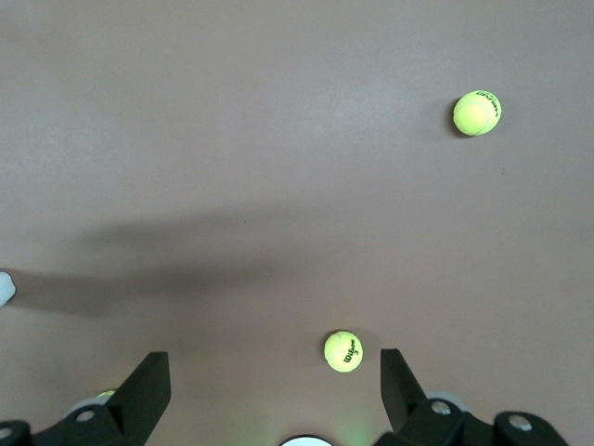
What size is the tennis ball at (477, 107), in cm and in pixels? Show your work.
Real size ≈ 6.5 cm
Endpoints: (477, 90), (477, 135)
Size in the image = 135 - 90 = 45 px
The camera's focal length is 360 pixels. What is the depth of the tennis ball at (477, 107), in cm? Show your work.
Depth = focal length × real size / size in the image = 360 × 6.5 / 45 = 52.0 cm
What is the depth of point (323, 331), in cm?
66.7
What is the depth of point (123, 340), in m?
0.684
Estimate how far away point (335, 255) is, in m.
0.637
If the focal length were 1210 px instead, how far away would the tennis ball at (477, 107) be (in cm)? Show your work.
Depth = focal length × real size / size in the image = 1210 × 6.5 / 45 = 174.8 cm
